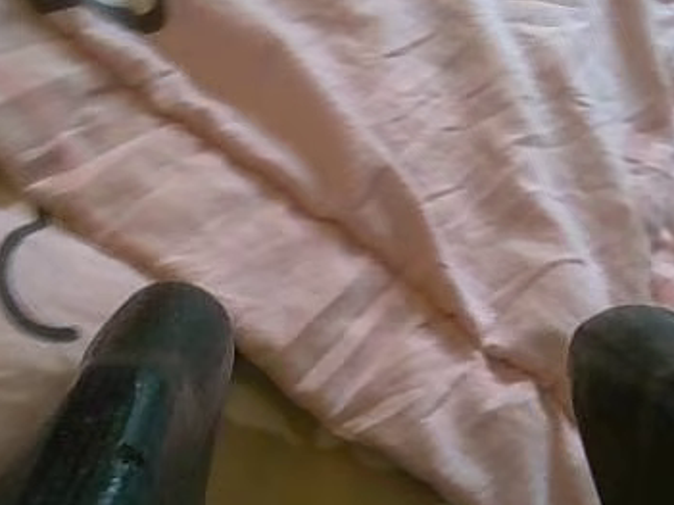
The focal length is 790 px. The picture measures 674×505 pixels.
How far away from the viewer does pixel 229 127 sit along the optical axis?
265mm

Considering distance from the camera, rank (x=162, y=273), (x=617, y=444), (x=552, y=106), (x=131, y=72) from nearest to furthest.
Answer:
1. (x=617, y=444)
2. (x=162, y=273)
3. (x=131, y=72)
4. (x=552, y=106)

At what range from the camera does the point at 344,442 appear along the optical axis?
0.808 feet

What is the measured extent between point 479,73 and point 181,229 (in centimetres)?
14.3

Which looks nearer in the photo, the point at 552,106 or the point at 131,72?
the point at 131,72

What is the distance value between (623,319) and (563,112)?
234 mm

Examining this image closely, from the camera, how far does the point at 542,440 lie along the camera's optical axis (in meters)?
0.239

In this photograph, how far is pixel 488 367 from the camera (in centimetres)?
24.8

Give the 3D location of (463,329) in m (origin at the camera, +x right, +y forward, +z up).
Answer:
(0.041, 0.253, -0.025)

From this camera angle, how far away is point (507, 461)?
235 mm

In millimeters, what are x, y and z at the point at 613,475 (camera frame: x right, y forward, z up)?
(32, 89, -26)

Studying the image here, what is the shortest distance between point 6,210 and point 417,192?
5.14 inches

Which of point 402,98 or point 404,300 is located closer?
point 404,300

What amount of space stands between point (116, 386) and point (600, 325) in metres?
0.060

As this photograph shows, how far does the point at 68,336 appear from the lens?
213 mm

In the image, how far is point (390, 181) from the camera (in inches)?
10.47

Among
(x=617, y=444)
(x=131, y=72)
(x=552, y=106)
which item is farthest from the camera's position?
(x=552, y=106)

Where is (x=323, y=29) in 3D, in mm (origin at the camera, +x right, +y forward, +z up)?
(-6, 307, 87)

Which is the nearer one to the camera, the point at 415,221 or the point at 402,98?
the point at 415,221

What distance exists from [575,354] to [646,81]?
10.67 inches

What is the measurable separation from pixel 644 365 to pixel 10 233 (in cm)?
19.2

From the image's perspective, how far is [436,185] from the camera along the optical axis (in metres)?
0.277

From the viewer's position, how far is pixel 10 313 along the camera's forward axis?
0.683ft
